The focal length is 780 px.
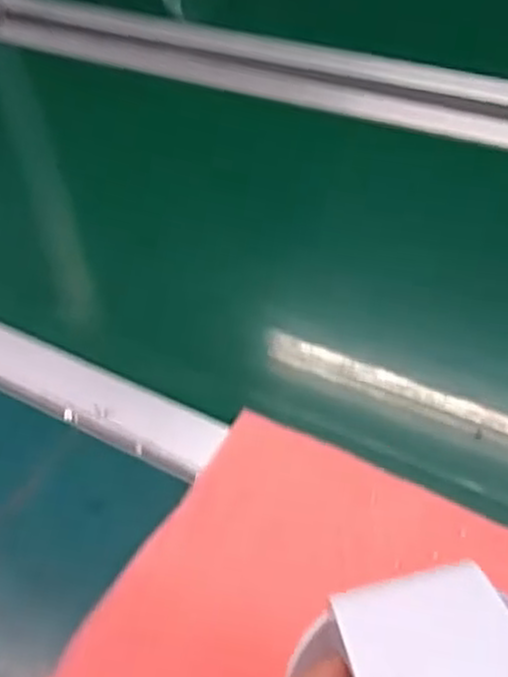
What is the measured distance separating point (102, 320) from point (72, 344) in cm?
8.0

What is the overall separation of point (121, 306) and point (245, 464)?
2.874ft

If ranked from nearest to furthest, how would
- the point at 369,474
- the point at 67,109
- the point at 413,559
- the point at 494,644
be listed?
the point at 494,644, the point at 413,559, the point at 369,474, the point at 67,109

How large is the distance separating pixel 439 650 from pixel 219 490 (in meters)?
0.257

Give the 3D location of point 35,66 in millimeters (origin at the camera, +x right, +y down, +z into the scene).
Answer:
(-324, -404, 1157)

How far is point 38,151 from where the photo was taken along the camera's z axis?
1.278 meters

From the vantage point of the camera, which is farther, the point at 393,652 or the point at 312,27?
the point at 312,27

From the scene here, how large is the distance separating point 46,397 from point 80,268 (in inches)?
32.27

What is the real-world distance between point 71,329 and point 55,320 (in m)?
0.035

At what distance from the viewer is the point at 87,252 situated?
1.326m

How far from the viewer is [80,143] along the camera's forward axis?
1229mm

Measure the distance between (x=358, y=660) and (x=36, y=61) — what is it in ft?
3.667

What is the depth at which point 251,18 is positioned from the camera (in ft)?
5.057

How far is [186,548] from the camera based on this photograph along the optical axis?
42.8 cm

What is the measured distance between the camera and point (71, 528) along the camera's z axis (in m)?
0.478

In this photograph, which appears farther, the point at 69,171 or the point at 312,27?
the point at 312,27

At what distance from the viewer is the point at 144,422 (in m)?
0.519

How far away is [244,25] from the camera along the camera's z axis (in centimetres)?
154.7

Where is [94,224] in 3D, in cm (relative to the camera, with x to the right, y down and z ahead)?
(-26.6, -19.1, 130.7)

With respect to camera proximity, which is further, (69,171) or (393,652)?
(69,171)

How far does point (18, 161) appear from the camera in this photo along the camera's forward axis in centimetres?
130.6

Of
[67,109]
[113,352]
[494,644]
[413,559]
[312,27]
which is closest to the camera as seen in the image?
[494,644]

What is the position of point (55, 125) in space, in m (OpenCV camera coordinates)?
(-0.311, -0.334, 1.224)
